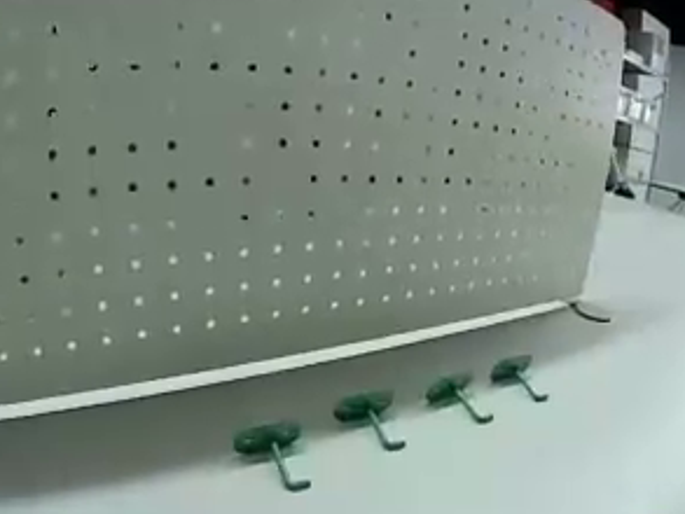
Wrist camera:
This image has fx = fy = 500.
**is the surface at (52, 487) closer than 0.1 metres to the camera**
Nope

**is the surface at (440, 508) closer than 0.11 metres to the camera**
Nope

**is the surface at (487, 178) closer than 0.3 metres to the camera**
Nope

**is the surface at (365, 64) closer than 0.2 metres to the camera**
Nope

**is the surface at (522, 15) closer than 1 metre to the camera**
Yep

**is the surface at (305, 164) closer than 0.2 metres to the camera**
Nope

